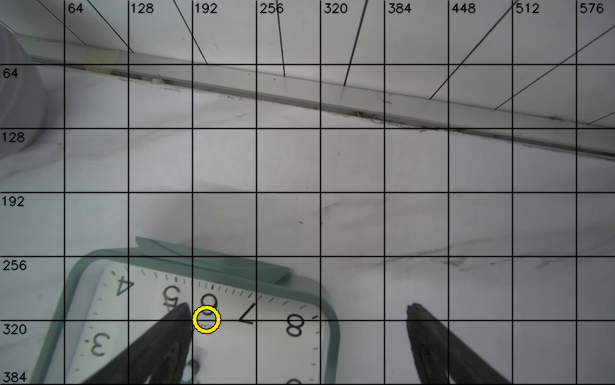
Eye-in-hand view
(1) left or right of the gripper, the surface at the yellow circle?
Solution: Left.
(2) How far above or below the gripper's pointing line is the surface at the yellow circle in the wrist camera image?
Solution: Down 2.4 centimetres.
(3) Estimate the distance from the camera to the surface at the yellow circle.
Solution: 11.9 centimetres.
